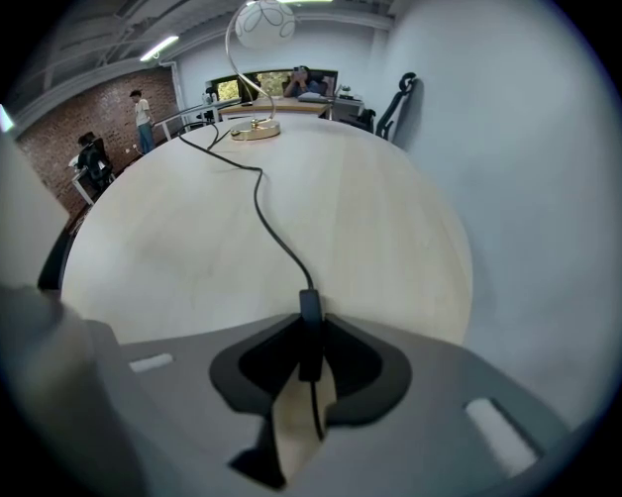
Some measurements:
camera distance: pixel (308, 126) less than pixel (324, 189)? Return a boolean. false
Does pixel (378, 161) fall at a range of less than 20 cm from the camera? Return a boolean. false
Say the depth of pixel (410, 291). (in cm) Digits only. 12.6
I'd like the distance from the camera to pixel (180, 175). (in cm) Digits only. 22.4
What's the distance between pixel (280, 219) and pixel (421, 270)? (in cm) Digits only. 16.7
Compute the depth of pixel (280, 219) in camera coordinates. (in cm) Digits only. 16.7
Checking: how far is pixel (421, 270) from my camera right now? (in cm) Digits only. 13.9
